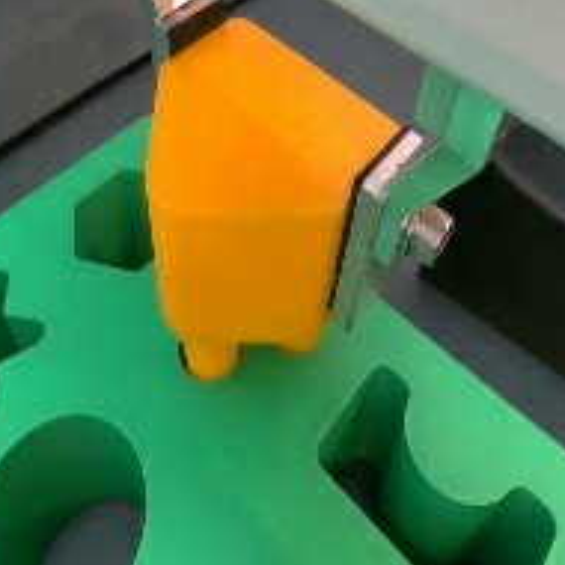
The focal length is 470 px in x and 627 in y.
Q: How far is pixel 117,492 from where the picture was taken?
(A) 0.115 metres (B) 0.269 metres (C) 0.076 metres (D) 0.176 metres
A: D
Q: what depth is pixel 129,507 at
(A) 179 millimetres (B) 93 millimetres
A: A
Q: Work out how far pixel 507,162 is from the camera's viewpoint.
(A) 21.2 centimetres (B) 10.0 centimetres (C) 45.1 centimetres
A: A
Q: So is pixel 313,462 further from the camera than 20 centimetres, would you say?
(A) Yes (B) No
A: B
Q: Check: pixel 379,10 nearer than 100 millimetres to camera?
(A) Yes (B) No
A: A
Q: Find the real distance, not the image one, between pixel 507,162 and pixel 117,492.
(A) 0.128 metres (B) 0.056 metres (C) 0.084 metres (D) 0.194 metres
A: D
